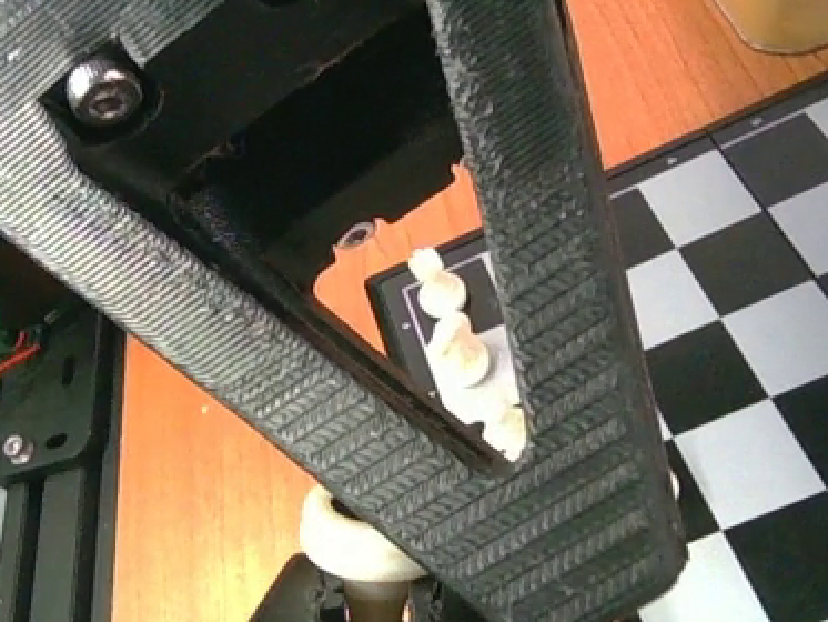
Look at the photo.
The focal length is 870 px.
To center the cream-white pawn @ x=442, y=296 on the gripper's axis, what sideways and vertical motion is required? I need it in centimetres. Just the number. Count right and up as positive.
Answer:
(+2.2, -7.7)
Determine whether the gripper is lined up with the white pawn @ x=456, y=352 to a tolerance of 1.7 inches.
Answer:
No
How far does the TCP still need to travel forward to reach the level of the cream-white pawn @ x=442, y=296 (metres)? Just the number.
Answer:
0.214
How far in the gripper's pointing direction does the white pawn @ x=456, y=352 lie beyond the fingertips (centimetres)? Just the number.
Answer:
18.9
